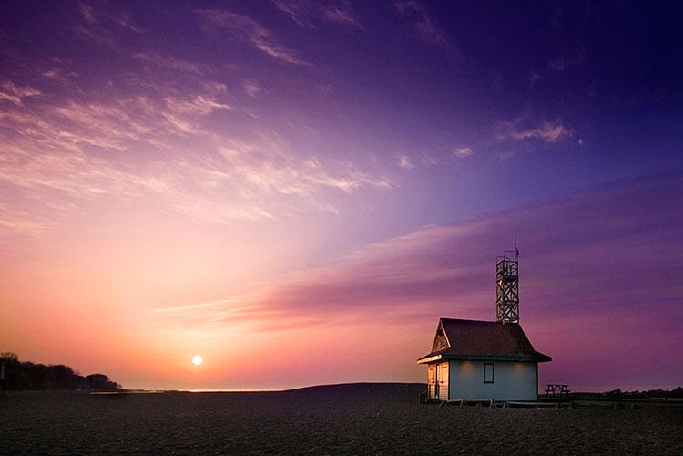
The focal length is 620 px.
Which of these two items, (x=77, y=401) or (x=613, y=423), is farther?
(x=77, y=401)

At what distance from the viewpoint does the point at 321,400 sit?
5294cm

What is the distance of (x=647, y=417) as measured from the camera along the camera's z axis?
32062 millimetres

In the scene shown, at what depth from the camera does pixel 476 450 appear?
1852cm

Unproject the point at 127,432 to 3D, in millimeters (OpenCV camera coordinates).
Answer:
(-8138, 7791, 23531)

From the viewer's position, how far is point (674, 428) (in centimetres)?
2630

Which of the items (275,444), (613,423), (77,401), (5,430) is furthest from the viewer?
(77,401)

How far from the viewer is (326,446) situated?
63.8 ft

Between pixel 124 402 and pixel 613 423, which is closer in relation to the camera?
pixel 613 423

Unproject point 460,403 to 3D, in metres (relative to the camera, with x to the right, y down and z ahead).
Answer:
(8.37, 12.35, 43.50)

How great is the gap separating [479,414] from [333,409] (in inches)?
395

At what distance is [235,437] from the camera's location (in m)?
21.9

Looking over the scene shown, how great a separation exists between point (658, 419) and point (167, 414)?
84.0ft

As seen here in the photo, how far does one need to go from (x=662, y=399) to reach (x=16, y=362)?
71.7 metres

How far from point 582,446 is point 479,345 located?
86.1 feet

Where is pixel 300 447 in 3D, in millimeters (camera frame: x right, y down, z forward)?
(-1266, 6845, 19297)

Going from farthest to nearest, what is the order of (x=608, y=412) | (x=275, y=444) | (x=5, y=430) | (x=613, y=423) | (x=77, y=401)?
(x=77, y=401), (x=608, y=412), (x=613, y=423), (x=5, y=430), (x=275, y=444)

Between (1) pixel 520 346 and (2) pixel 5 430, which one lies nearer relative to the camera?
(2) pixel 5 430

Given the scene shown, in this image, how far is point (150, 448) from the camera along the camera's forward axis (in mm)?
19141

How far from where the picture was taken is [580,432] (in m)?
24.0

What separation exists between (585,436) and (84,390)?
211ft

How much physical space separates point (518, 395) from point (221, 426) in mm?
26589

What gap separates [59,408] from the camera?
36938 mm
